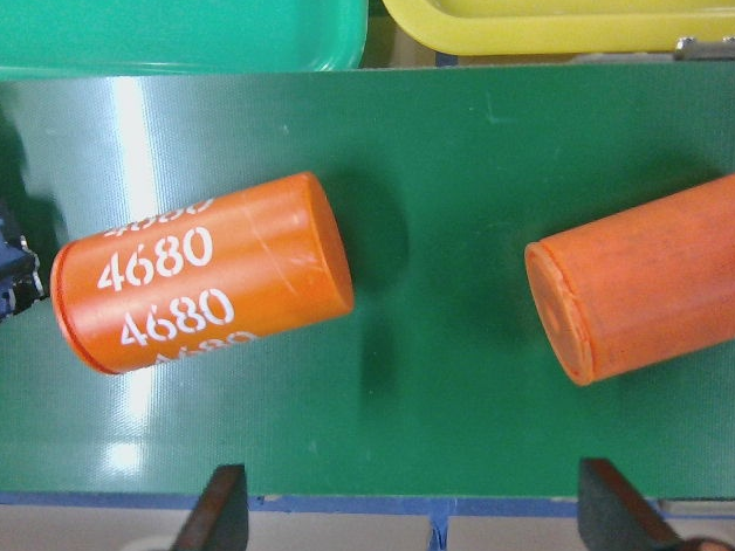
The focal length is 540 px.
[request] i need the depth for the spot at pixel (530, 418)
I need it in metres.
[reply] 0.190
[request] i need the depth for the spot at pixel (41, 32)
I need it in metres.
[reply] 0.256
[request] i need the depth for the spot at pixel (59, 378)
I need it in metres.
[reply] 0.199
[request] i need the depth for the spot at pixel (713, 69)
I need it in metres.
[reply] 0.175
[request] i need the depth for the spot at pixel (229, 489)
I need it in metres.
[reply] 0.130
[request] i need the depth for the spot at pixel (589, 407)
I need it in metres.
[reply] 0.189
